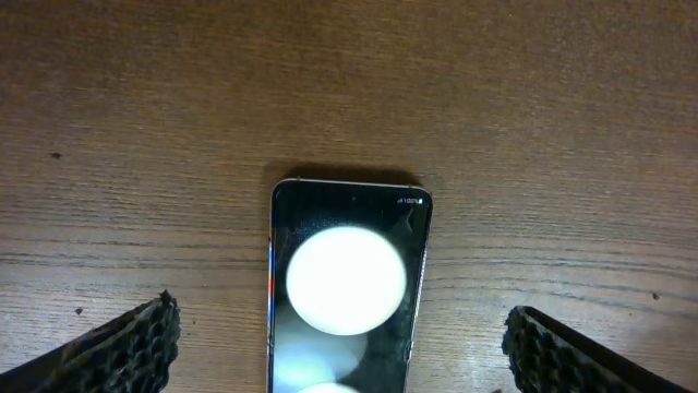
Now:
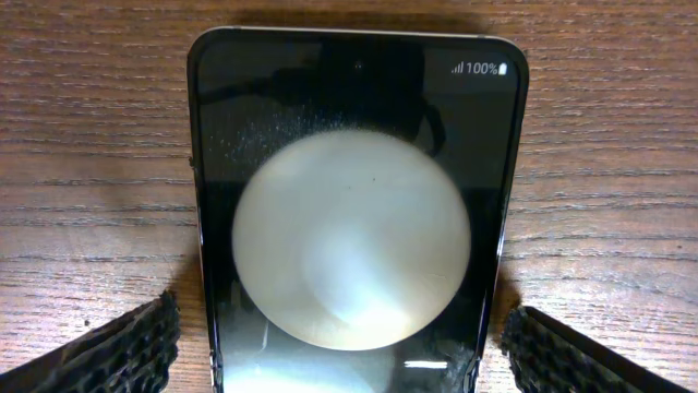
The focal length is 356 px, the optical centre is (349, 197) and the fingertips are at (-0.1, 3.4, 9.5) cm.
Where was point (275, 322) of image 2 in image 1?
[305, 320]
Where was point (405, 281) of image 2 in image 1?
[372, 299]
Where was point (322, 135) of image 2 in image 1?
[335, 228]
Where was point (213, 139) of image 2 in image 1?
[282, 229]
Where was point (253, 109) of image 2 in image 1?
[303, 216]
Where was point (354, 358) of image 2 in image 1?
[346, 339]
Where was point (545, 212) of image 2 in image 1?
[444, 265]
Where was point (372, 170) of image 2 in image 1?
[359, 245]
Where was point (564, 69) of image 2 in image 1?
[451, 198]
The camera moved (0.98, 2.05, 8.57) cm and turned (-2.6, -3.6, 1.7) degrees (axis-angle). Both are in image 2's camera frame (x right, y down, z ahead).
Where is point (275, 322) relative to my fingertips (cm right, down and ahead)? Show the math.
In image 1: (305, 320)
Lens distortion: small
Without the rotation = (305, 320) rotated by (2.6, 3.6, -1.7) degrees = (331, 302)
Shift in x = 331 - 275 = 56 px
Pixels from centre = 331 - 349 = -18 px
Depth = (focal length * move right - pixels from centre * move ahead) / shift = (356 * 0.98 - (-18) * 8.57) / 56 = (348.88 - (-154.26)) / 56 = 503.14 / 56 = 9.0 cm
Right of the camera = (x - centre x) * depth / focal length = (275 - 349) * 9.0 / 356 = -1.9 cm
Down from the camera = (y - centre y) * depth / focal length = (322 - 197) * 9.0 / 356 = 3.2 cm
Offset = (right, down, depth) - fingertips = (-1.9, 3.2, 9.0) - (-0.1, 3.4, 9.5) = (-1.8, -0.2, -0.5) cm
Between the fingers? yes
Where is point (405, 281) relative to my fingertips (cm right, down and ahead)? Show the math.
In image 1: (372, 299)
Lens distortion: small
Without the rotation = (372, 299) rotated by (2.6, 3.6, -1.7) degrees = (397, 281)
Shift in x = 397 - 405 = -8 px, too small to triangulate
Depth ~ 8.6 cm
Right of the camera = (x - centre x) * depth / focal length = (405 - 349) * 8.6 / 356 = 1.4 cm
Down from the camera = (y - centre y) * depth / focal length = (281 - 197) * 8.6 / 356 = 2.0 cm
Offset = (right, down, depth) - fingertips = (1.4, 2.0, 8.6) - (-0.1, 3.4, 9.5) = (1.5, -1.4, -0.9) cm
Between the fingers? maybe
